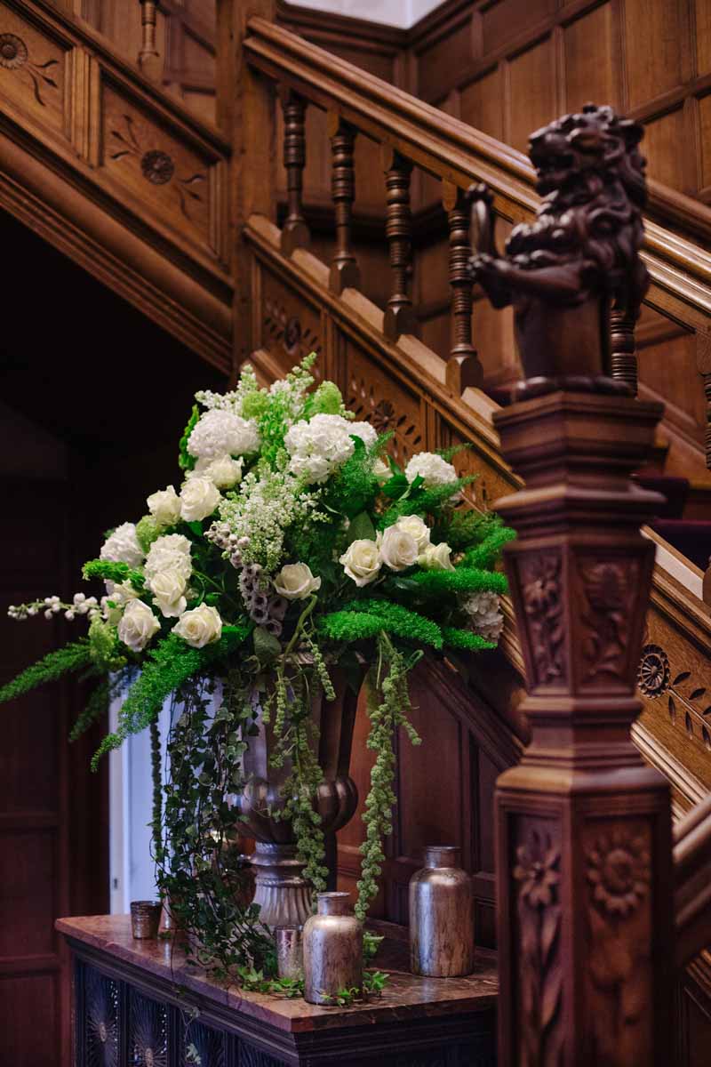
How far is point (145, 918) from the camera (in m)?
2.67
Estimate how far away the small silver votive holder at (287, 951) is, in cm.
220.7
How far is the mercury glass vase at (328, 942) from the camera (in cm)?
206.2
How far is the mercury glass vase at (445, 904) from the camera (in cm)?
227.9
